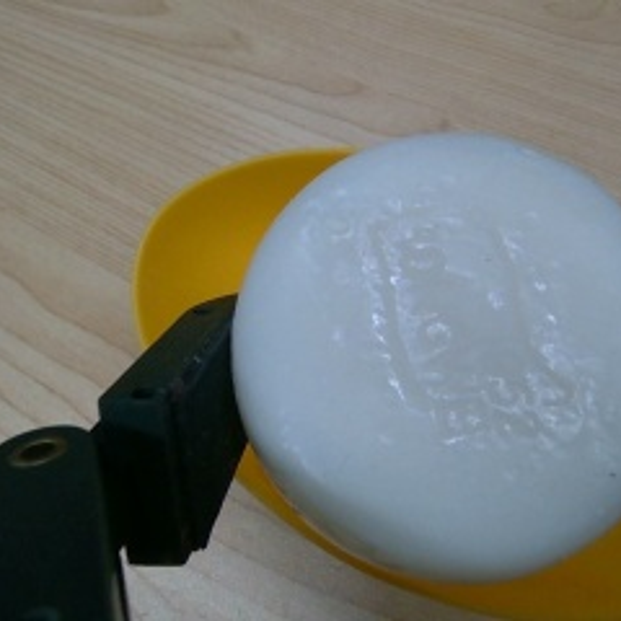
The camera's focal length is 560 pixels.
depth to the round white soap bar at pixel <461, 342> ... 7.2 cm
width across the round white soap bar at pixel <461, 342> ... 6.0 cm
